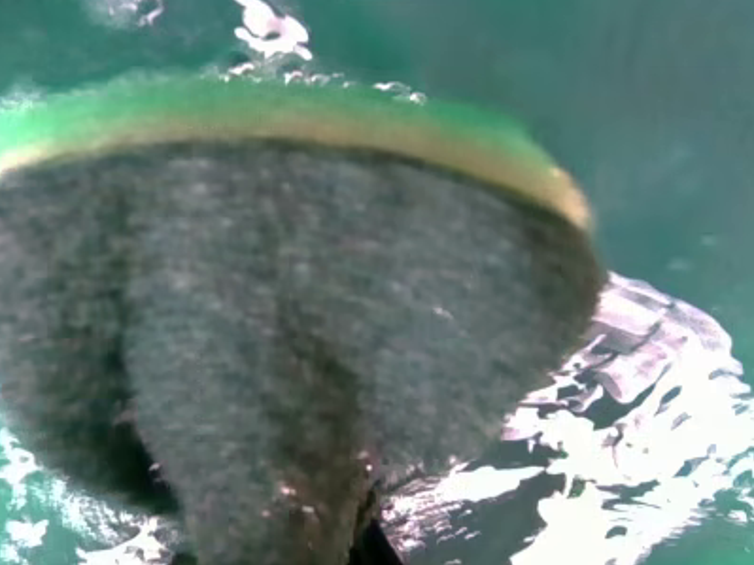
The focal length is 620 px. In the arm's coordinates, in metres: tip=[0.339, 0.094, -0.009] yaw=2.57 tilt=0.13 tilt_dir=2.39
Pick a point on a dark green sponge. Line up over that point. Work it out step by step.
Dark green sponge: at (265, 274)
Going straight down, the gripper lands at: (283, 532)
Error right in the picture: about -0.003 m
Error up in the picture: about 0.046 m
Picture right, in the arm's axes = (cos(yaw), sin(yaw)) = (cos(2.57), sin(2.57)) = (-0.841, 0.541)
Picture up, in the arm's axes = (-sin(yaw), cos(yaw)) = (-0.541, -0.841)
Move = error right * picture right + error up * picture up = -0.003 * (-0.841, 0.541) + 0.046 * (-0.541, -0.841) = (-0.022, -0.040) m
Goal = tip + move = (0.339, 0.094) + (-0.022, -0.040) = (0.317, 0.054) m
Distance to move = sqrt((-0.022)^2 + (-0.040)^2) = 0.046 m
Lined up before the move (within 0.02 m)? 0.046 >= 0.02, so no
